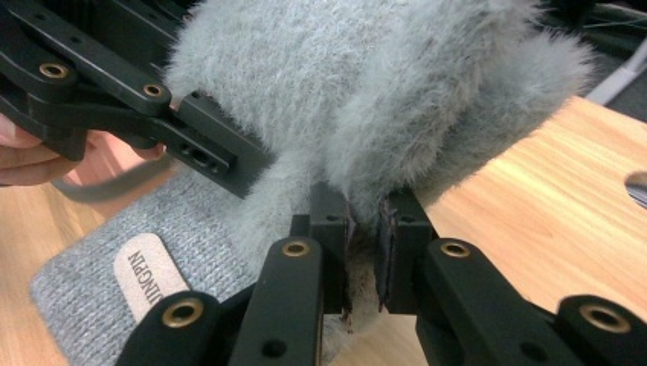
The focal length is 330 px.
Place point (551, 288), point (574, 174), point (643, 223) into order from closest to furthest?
point (551, 288) < point (643, 223) < point (574, 174)

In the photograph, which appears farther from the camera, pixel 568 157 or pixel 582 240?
pixel 568 157

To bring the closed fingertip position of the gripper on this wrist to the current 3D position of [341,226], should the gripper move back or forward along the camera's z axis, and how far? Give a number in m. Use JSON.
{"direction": "back", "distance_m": 0.039}

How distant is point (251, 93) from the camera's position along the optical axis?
0.345 ft

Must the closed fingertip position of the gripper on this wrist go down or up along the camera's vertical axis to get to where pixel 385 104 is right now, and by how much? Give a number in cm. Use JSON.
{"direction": "up", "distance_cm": 2.9}

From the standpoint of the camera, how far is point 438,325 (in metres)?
0.07

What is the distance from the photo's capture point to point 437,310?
67mm

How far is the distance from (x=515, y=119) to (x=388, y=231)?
0.184ft

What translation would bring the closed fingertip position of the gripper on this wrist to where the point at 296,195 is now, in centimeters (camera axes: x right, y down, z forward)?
(-1.8, -0.2, 0.3)

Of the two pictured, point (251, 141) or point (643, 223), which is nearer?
point (251, 141)

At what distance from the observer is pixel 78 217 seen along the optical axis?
0.31m

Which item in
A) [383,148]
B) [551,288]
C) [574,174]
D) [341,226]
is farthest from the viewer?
[574,174]

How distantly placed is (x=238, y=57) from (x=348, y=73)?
0.04 m

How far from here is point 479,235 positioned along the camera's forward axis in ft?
0.90

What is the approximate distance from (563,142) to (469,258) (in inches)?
13.43

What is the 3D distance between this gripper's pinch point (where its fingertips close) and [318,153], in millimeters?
19

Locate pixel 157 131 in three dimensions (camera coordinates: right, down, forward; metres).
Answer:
(-0.050, -0.015, 0.100)

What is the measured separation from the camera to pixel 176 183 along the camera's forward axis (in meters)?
0.17

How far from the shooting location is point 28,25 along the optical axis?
91 millimetres

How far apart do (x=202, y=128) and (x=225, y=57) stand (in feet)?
0.08

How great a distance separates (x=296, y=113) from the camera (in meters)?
0.10

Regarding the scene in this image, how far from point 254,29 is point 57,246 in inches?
11.94

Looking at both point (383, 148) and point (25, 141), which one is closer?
point (383, 148)

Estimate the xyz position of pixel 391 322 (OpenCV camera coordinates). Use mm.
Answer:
(49, 100, 235)

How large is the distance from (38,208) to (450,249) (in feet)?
1.29

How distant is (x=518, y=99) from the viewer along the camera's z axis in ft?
0.32

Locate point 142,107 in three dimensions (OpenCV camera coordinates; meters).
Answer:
(-0.052, -0.022, 0.095)
